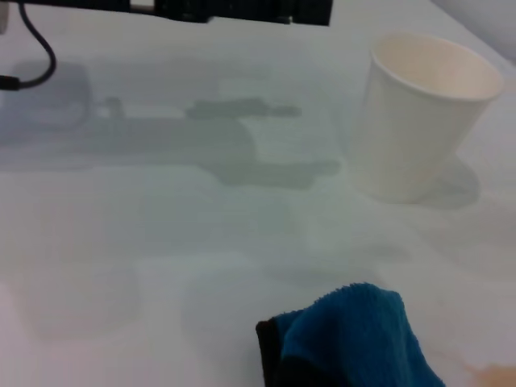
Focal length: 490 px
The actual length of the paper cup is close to 3.8 inches.
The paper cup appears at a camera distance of 10.8 inches.
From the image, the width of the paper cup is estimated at 2.4 inches.
